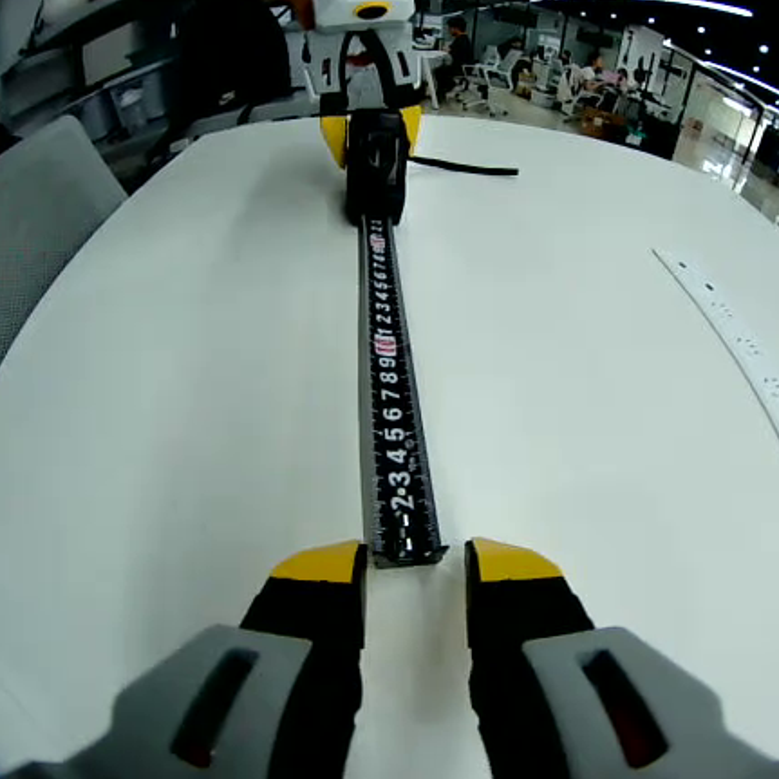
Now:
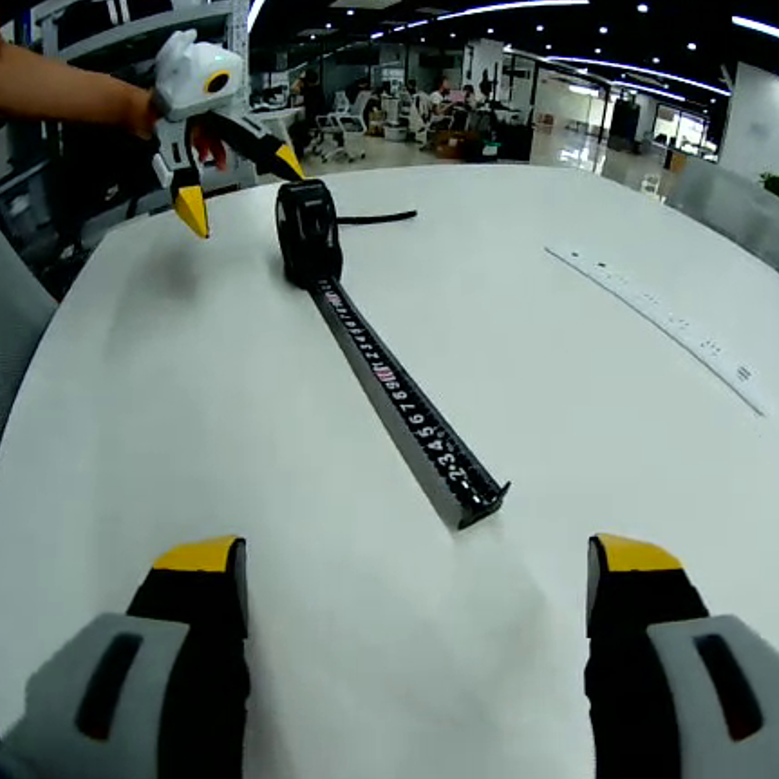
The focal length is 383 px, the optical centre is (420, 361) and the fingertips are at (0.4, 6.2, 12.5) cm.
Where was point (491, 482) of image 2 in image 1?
[435, 530]
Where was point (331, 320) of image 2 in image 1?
[363, 267]
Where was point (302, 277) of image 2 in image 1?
[356, 212]
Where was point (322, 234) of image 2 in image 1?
[383, 168]
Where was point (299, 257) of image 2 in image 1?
[355, 189]
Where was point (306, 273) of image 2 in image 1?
[360, 209]
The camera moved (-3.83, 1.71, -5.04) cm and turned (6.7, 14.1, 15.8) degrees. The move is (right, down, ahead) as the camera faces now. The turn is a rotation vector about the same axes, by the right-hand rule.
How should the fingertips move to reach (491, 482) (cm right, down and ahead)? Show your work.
In image 1: (435, 530)
Lens distortion: small
Corrected for the turn = (435, 530) rotated by (-6.7, -14.1, -15.8) degrees = (394, 589)
Parallax in y = 589 - 482 = 107 px
Pixels from centre = 589 - 361 = 228 px
Depth = (focal length × move down - pixels from centre × move ahead) / parallax = (383 × 1.71 - 228 × (-5.04)) / 107 = (654.93 - (-1149.12)) / 107 = 1804.05 / 107 = 16.9 cm
Right of the camera ≈ 3.3 cm
Down from the camera ≈ 5.6 cm
From the fingertips = (right, down, depth) - fingertips = (3.3, 5.6, 16.9) - (0.4, 6.2, 12.5) = (2.9, -0.6, 4.4) cm
Between the fingers? no
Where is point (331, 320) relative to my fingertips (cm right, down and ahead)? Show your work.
In image 1: (363, 267)
Lens distortion: small
Corrected for the turn = (363, 267) rotated by (-6.7, -14.1, -15.8) degrees = (245, 341)
Parallax in x = 245 - 331 = -86 px
Pixels from centre = 245 - 420 = -175 px
Depth = (focal length × move right - pixels from centre × move ahead) / parallax = (383 × (-3.83) - (-175) × (-5.04)) / (-86) = (-1466.89 - 882) / (-86) = -2348.89 / (-86) = 27.3 cm
Right of the camera ≈ -6.5 cm
Down from the camera ≈ -2.9 cm
From the fingertips = (right, down, depth) - fingertips = (-6.5, -2.9, 27.3) - (0.4, 6.2, 12.5) = (-6.9, -9.1, 14.8) cm
Between the fingers? no
